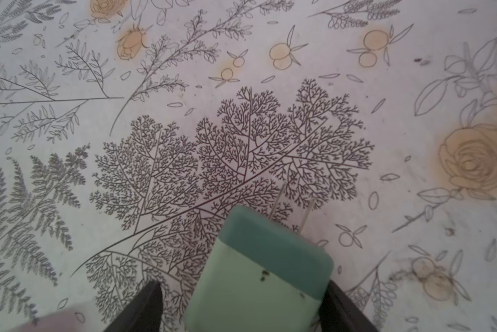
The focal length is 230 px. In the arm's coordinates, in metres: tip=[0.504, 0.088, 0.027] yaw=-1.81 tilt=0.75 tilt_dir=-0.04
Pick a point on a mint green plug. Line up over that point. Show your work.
Mint green plug: pixel (257, 284)
Where the gripper would land: (242, 297)
Error right in the image ≈ 0.008 m
Error up in the image ≈ 0.006 m
Image right, in the arm's axes = (cos(yaw), sin(yaw)) = (cos(-1.81), sin(-1.81)) = (-0.237, -0.972)
Image up, in the arm's axes = (-sin(yaw), cos(yaw)) = (0.972, -0.237)
Move = error right × image right + error up × image up = 0.008 × (-0.237, -0.972) + 0.006 × (0.972, -0.237) = (0.004, -0.009) m
Goal = tip + move = (0.504, 0.088) + (0.004, -0.009) = (0.508, 0.079) m
Distance to move = √(0.004² + (-0.009)²) = 0.010 m
Lined up before the move (within 0.02 m)? 0.010 < 0.02, so yes
